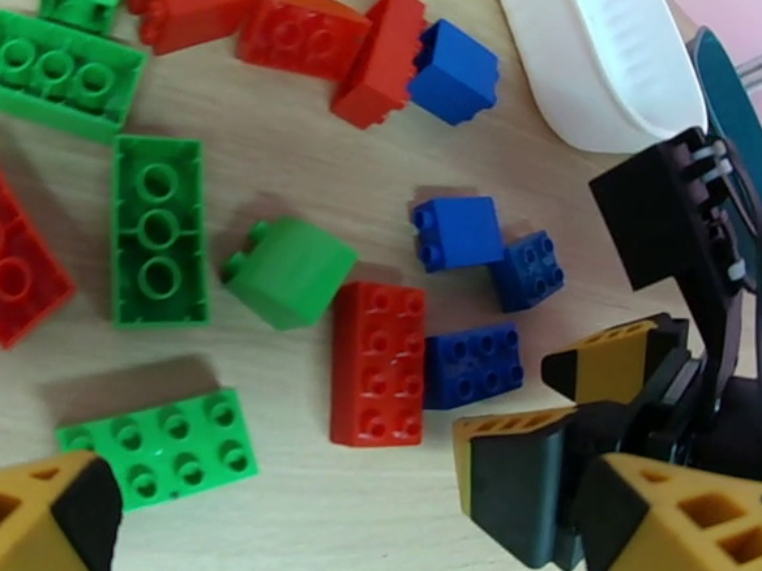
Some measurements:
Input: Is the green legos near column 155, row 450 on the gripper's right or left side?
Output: left
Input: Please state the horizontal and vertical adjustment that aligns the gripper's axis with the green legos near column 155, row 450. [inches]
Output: left: 2.4, down: 1.9
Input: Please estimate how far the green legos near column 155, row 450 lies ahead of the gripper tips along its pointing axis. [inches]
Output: 1.8
